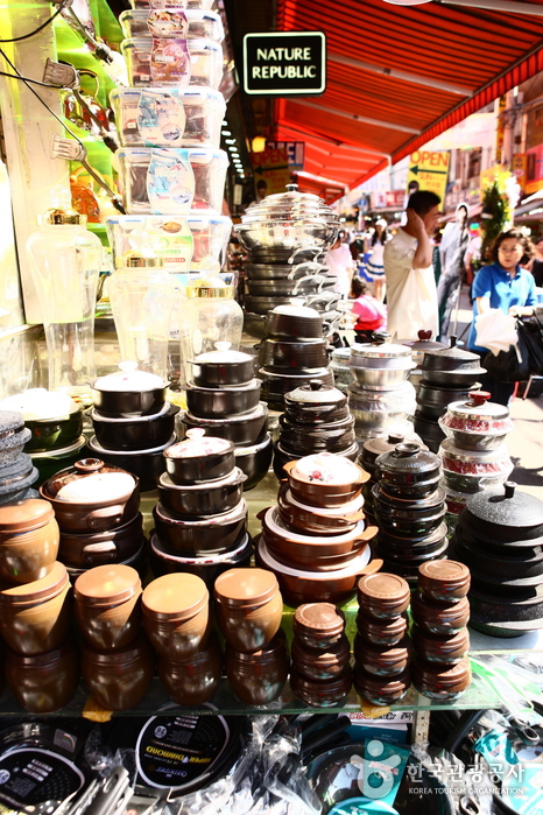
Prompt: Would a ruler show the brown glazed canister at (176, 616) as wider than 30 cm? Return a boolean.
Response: False

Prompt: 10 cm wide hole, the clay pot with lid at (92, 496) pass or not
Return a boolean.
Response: False

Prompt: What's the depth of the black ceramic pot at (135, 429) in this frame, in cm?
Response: Approx. 139.3 cm.

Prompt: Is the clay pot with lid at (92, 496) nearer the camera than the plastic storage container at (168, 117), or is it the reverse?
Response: The clay pot with lid.

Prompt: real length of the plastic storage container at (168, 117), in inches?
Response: Approx. 11.8 in.

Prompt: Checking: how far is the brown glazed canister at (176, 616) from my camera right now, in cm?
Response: Approx. 107.2 cm.

